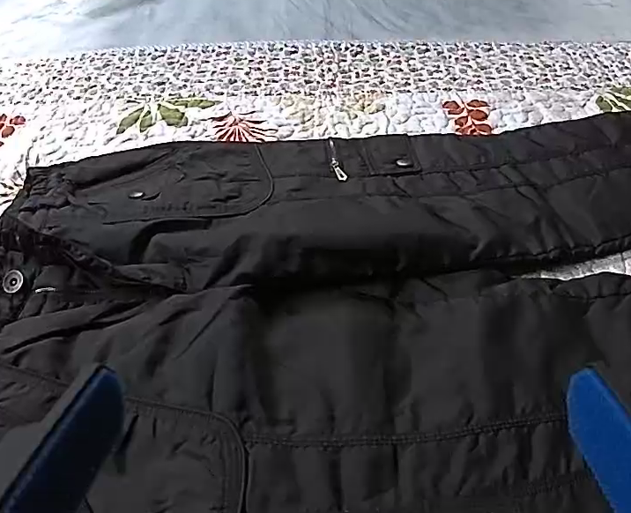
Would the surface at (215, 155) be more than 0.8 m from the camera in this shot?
no
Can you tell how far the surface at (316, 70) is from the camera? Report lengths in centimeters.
72.7 cm
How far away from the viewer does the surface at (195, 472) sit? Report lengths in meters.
0.297 m
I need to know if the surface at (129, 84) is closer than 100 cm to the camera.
yes
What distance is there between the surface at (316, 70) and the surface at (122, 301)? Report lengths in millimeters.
472 mm
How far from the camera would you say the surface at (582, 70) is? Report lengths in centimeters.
69.6 cm
